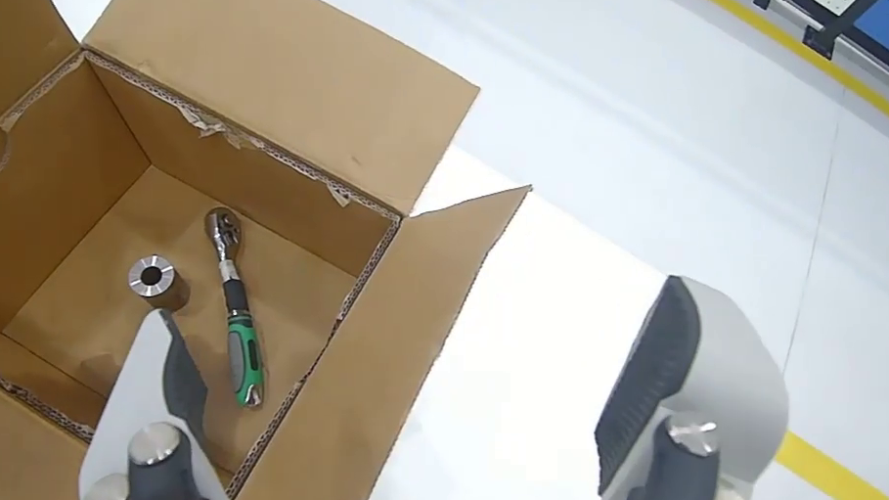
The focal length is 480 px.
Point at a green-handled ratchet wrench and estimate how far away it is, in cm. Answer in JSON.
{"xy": [239, 321], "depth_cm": 42.3}
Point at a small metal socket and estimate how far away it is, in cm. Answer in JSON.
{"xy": [157, 284], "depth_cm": 40.7}
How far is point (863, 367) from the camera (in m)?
1.312
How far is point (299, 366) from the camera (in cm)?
44.3
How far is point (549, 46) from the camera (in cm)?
153.3
